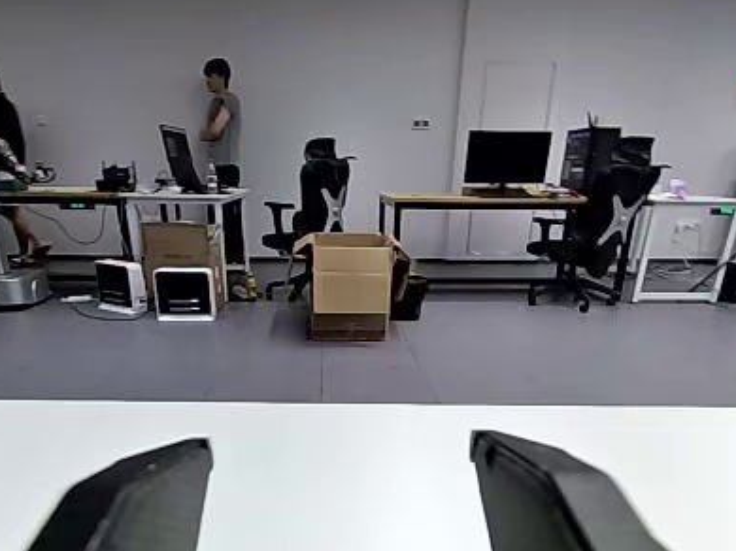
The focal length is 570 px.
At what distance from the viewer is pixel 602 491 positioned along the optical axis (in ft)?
0.219

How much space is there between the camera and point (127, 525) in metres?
0.064

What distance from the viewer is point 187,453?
0.088 metres

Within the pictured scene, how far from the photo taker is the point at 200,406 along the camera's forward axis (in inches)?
15.85

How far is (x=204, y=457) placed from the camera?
0.308ft

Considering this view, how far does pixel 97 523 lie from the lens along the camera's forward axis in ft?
0.203
